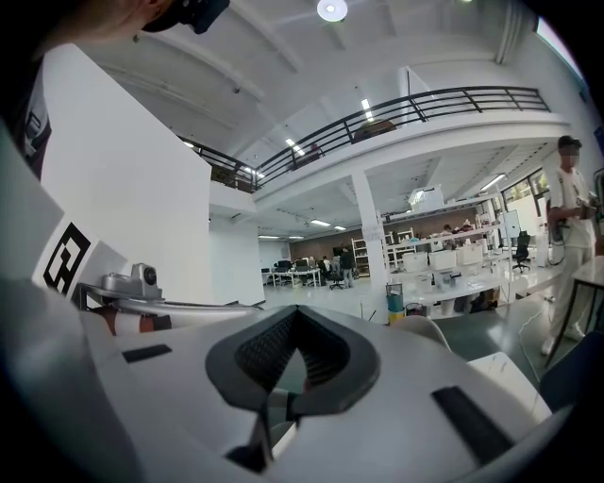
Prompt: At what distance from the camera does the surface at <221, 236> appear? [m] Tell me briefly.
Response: The surface at <221, 236> sits about 3.9 metres away.

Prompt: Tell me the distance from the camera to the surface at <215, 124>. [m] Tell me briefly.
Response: The surface at <215, 124> sits about 3.3 metres away.

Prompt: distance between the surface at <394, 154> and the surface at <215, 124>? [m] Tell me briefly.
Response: Best guess: 4.9 metres.

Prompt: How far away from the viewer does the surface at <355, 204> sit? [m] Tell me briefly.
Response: The depth is 3.8 metres.

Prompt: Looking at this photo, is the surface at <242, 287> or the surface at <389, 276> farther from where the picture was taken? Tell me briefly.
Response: The more distant is the surface at <242, 287>.

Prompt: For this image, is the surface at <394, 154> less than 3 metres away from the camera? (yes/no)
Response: Yes.

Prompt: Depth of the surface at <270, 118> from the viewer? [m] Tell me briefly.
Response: Looks like 3.3 metres.

